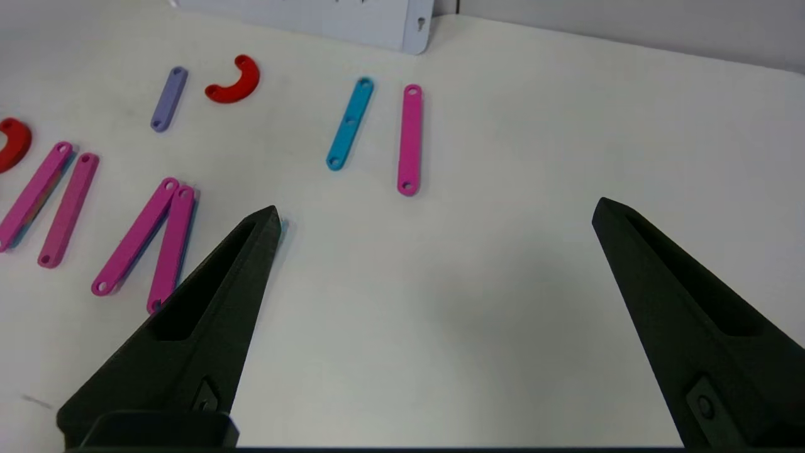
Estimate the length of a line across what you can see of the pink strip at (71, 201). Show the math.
Real size ≈ 13.1 cm
Edge pixels: (46, 267), (90, 153)
Apparent size = √((90 − 46)² + (267 − 153)²) = 122 px
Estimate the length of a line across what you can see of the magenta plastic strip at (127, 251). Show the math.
Real size ≈ 13.0 cm
Edge pixels: (98, 295), (176, 179)
Apparent size = √((176 − 98)² + (295 − 179)²) = 140 px
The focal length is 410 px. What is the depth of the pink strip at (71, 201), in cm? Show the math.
Depth = focal length × real size / apparent size = 410 × 13.1 / 122 = 44.0 cm
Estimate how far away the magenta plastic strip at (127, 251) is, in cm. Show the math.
Depth = focal length × real size / apparent size = 410 × 13.0 / 140 = 38.1 cm
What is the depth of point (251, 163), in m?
0.43
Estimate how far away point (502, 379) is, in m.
0.34
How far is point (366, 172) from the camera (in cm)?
42.1
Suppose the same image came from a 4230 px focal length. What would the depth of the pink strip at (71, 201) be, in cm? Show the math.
Depth = focal length × real size / apparent size = 4230 × 13.1 / 122 = 454.2 cm
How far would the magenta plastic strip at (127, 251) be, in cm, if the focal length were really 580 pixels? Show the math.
Depth = focal length × real size / apparent size = 580 × 13.0 / 140 = 53.9 cm
